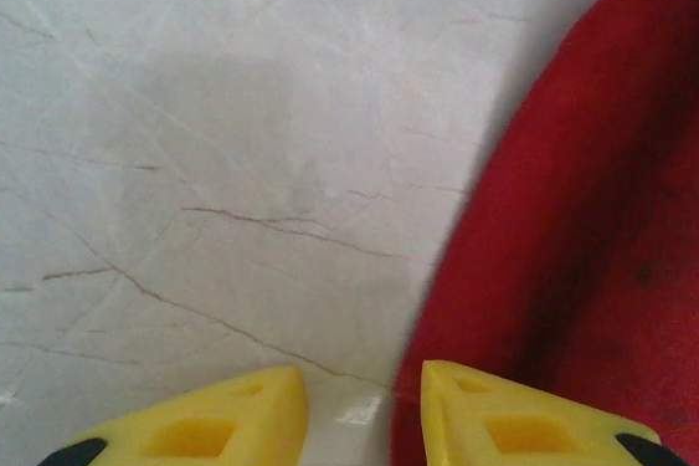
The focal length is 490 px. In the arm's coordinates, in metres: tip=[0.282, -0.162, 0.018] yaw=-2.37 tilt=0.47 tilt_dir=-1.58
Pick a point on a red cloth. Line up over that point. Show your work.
Red cloth: at (599, 280)
Going straight down, the gripper lands at: (356, 382)
Gap right in the picture ≈ 0.053 m
Gap up in the picture ≈ 0.016 m
Picture right, in the arm's axes = (cos(yaw), sin(yaw)) = (cos(-2.37), sin(-2.37)) = (-0.717, -0.697)
Picture up, in the arm's axes = (-sin(yaw), cos(yaw)) = (0.697, -0.717)
Move = gap right × picture right + gap up × picture up = 0.053 × (-0.717, -0.697) + 0.016 × (0.697, -0.717) = (-0.027, -0.048) m
Goal = tip + move = (0.282, -0.162) + (-0.027, -0.048) = (0.255, -0.210) m
Distance to move = √((-0.027)² + (-0.048)²) = 0.055 m
Lined up to begin with (within 0.02 m)? 0.055 ≥ 0.02, so no
